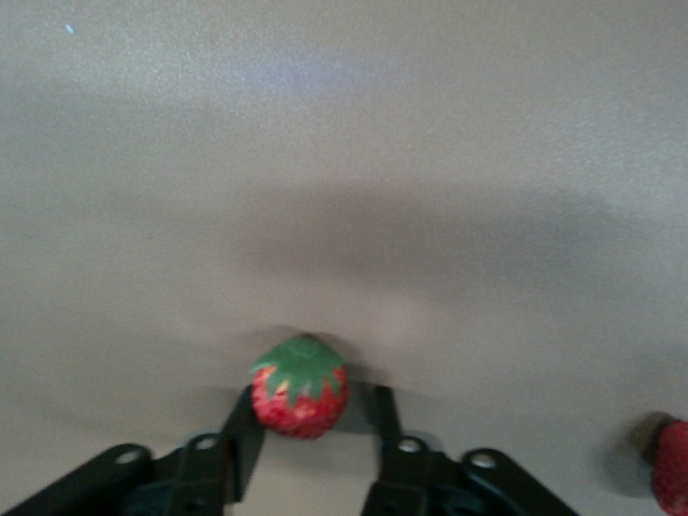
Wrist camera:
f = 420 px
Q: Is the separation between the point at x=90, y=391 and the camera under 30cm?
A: Yes
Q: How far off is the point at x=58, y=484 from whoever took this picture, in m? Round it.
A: The point at x=58, y=484 sits about 0.10m away.
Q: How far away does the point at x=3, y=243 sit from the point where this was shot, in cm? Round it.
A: Around 14cm.
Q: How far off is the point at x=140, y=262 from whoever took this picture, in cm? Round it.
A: Maybe 14cm.
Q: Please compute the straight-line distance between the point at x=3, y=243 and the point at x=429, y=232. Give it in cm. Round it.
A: Roughly 14cm.
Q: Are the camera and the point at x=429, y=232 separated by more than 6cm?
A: Yes
